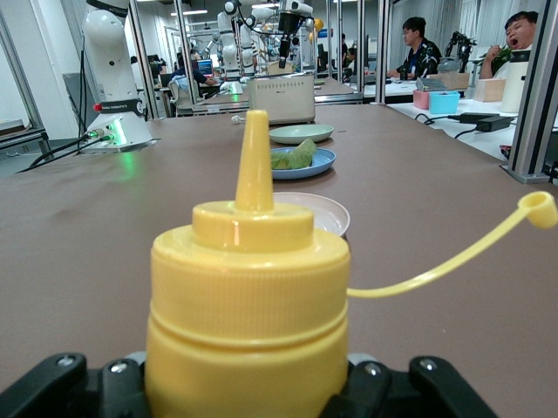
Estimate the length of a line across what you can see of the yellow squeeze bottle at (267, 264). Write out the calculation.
Actual size ~ 5.1 cm
Opposite edges: (151, 262), (348, 267)
Size in the image = sqrt((348 - 151)**2 + (267 - 262)**2) = 197 px
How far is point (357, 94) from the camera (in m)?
2.28
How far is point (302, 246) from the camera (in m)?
0.09
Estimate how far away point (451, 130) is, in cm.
101.7
